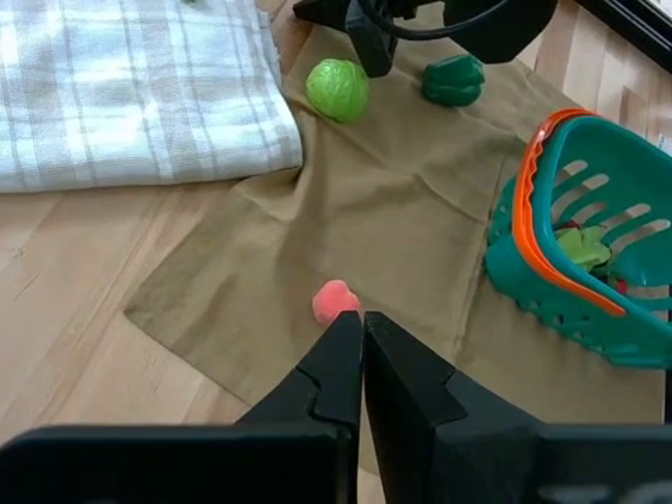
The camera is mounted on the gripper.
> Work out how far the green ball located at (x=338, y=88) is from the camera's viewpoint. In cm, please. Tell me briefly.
In camera coordinates, the green ball located at (x=338, y=88) has a depth of 35.8 cm.
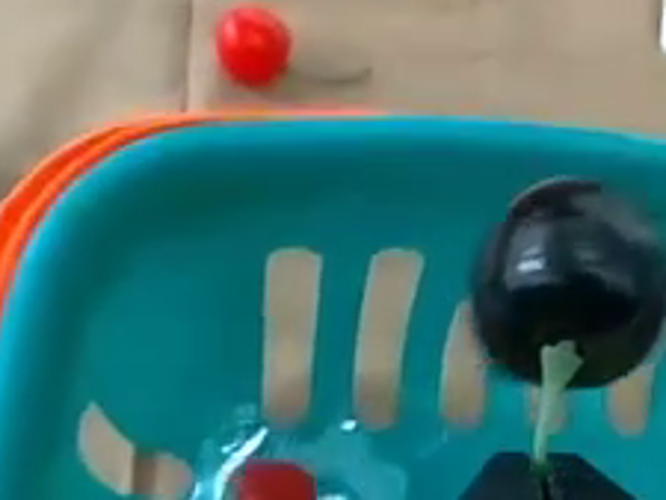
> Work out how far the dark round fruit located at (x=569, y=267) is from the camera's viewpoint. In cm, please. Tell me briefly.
In camera coordinates, the dark round fruit located at (x=569, y=267) has a depth of 10.1 cm.
